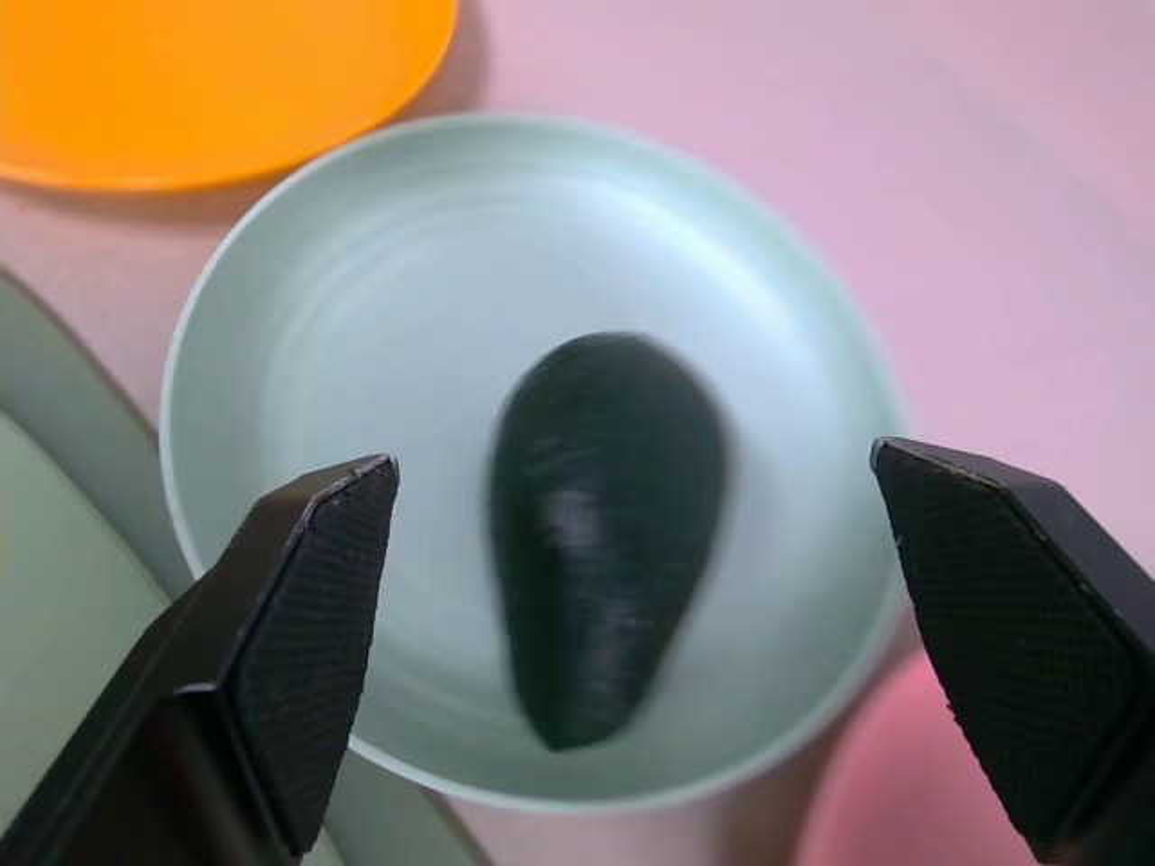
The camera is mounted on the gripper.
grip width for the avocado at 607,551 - 0.048 metres.
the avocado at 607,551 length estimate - 0.088 metres.
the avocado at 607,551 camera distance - 0.140 metres.
